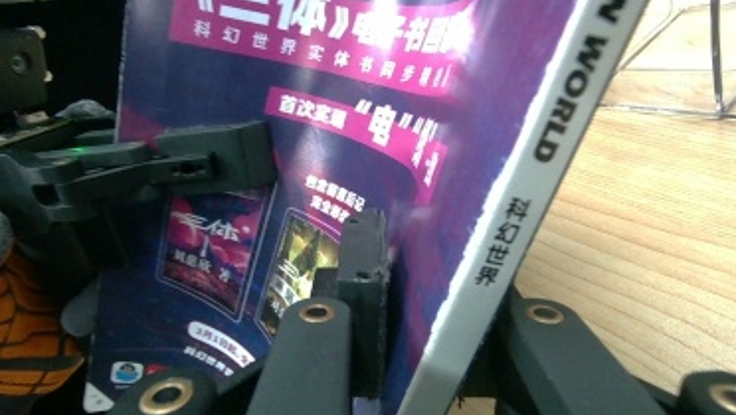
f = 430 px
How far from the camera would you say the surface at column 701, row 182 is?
19.9 cm
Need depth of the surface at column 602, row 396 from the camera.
5.1 cm
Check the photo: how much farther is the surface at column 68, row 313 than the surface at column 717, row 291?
3.0 cm
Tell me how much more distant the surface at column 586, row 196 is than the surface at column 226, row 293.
4.6 cm
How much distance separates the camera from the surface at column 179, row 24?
16.1 cm
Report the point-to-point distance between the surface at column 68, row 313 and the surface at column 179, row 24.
13.7 cm
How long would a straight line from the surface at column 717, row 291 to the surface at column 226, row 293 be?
19.5 cm
